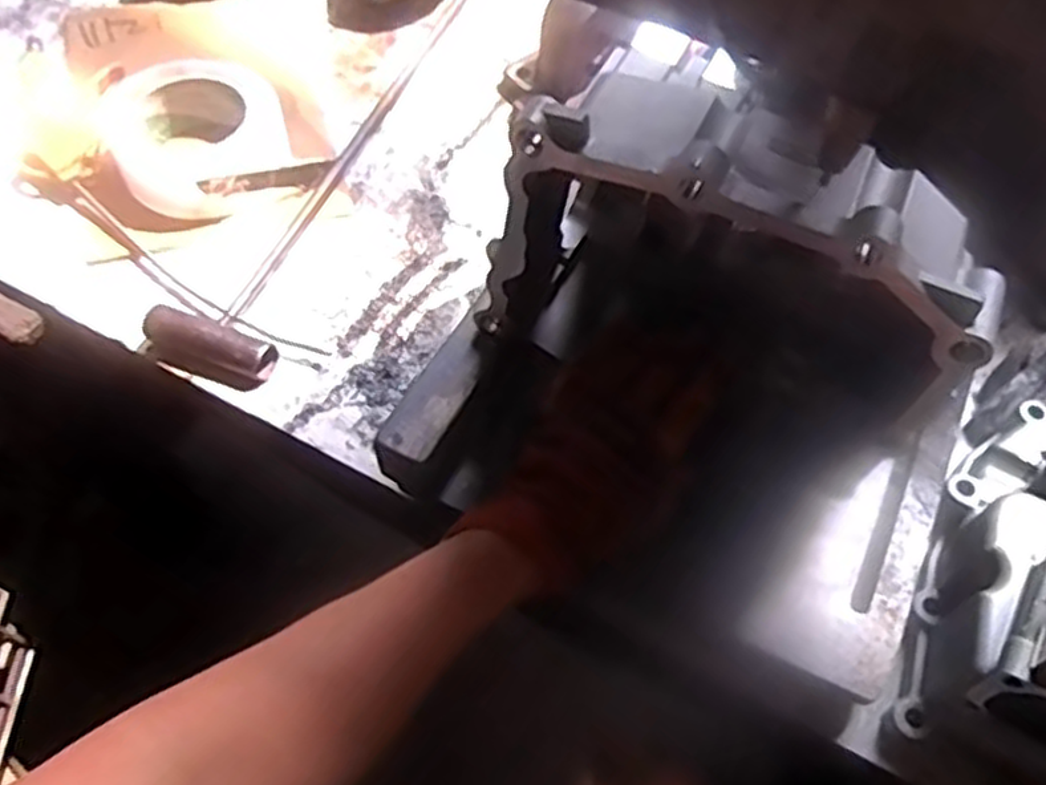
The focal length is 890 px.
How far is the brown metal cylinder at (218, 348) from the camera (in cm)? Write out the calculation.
Endpoints: (141, 323), (271, 374)
Actual size: about 9.0 cm
Size in pixels = sqrt((271 - 141)^2 + (374 - 323)^2) = 140 px
Distance from the camera = focal length * actual size / size in pixels = 890 * 9.0 / 140 = 57.2 cm
